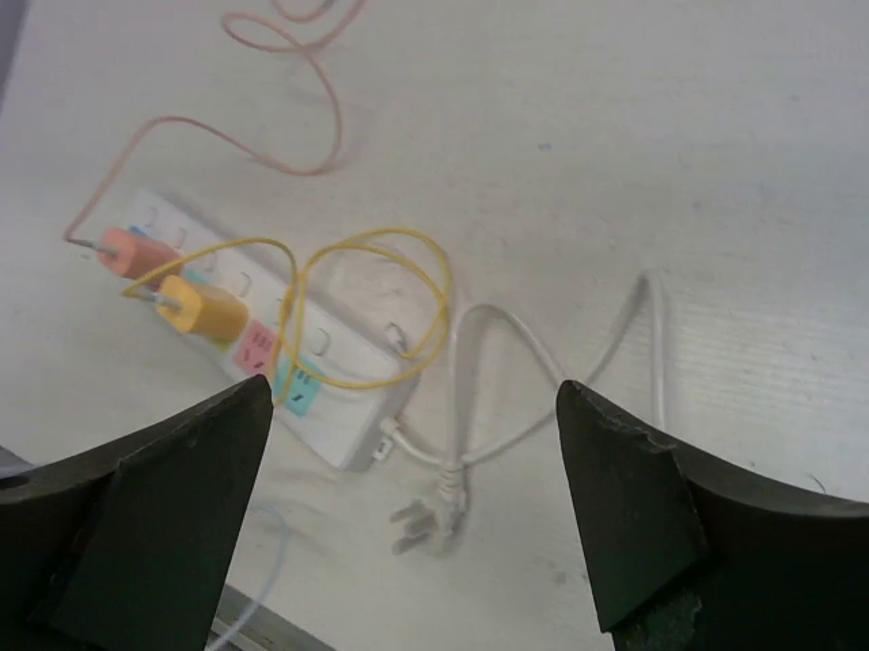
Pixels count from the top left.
1. If the image were rotated 90 degrees counterclockwise, would the white power strip be above or below the yellow plug?
Above
2. The gripper is over the white power strip and must go to the yellow plug. Which way across the image should it move, right or left?
Left
3. With y pointing up, when moving the mouse from the white power strip to the yellow plug, is the vertical offset negative or positive?
Positive
4. Calling sorted(objects, key=lambda o: o.y) on pixel coordinates with y pointing down, which is last, the white power strip or the yellow plug?
The white power strip
